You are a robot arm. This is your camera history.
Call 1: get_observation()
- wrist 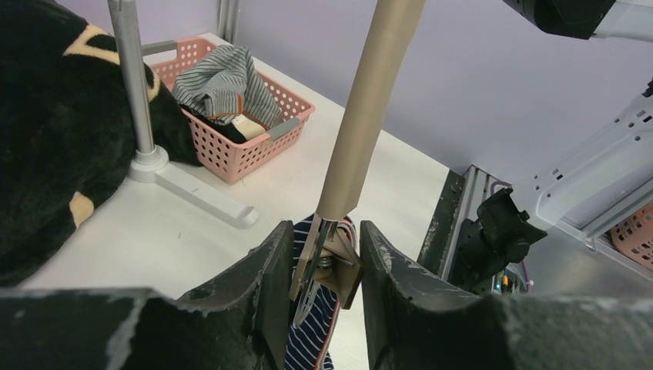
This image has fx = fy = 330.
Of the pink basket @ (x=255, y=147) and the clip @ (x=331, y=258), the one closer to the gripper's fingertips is the clip.
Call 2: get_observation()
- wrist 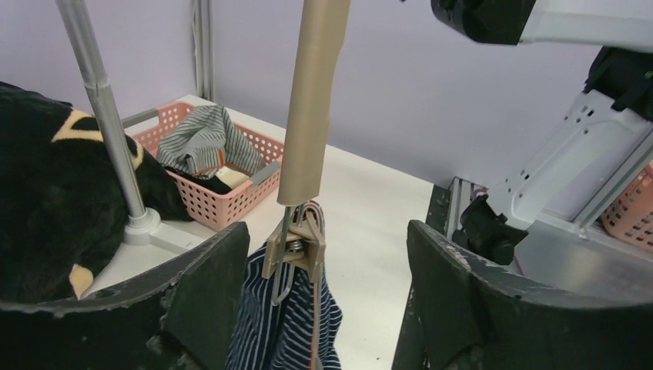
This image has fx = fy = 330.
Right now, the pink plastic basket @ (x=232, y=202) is 40.1 cm from the gripper tips.
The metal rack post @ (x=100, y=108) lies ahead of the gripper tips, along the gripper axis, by 22.5 cm.
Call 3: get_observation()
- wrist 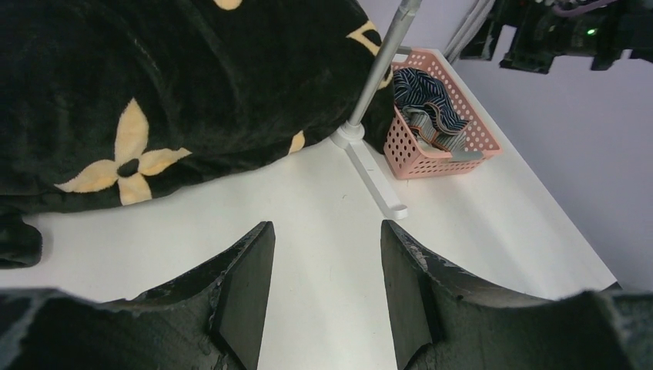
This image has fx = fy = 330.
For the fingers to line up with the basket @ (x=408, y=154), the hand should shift 13.3 cm to the right.
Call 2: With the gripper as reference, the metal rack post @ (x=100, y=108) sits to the left.
